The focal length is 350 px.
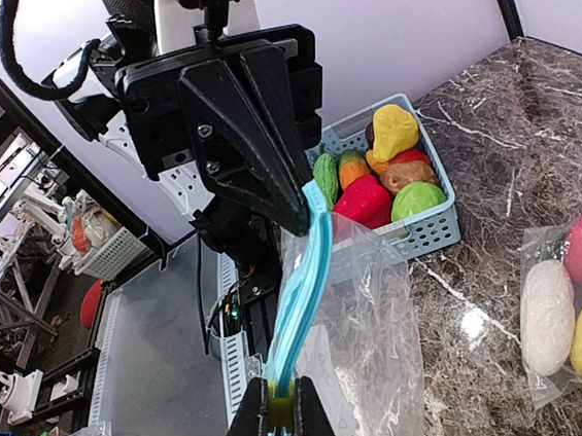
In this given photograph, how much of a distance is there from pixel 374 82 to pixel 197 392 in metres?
0.655

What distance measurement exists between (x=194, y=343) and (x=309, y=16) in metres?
0.621

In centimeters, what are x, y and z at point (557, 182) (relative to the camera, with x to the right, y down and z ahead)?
(35.2, -4.5, 37.3)

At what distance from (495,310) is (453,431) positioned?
0.448 feet

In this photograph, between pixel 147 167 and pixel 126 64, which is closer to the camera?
pixel 147 167

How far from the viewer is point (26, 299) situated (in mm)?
2749

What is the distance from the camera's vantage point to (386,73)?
0.666m

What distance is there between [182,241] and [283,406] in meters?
0.779

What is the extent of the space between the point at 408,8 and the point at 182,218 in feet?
2.233

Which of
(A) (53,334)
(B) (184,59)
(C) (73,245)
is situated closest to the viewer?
(B) (184,59)

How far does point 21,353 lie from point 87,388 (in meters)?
2.885

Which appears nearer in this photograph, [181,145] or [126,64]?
[181,145]

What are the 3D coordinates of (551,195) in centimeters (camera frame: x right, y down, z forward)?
(33.4, -2.7, 36.8)

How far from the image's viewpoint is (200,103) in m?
0.129

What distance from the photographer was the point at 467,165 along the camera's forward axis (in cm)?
48.7

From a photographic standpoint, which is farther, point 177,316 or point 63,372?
point 63,372

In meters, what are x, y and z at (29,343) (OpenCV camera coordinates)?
(-2.488, 1.221, 2.580)

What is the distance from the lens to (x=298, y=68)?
0.172 meters

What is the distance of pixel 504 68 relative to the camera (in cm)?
57.9

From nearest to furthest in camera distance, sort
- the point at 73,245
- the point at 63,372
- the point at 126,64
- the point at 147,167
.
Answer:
the point at 147,167
the point at 126,64
the point at 63,372
the point at 73,245

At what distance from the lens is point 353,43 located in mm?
625

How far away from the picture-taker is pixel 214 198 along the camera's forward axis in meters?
0.520

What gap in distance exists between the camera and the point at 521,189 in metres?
0.403
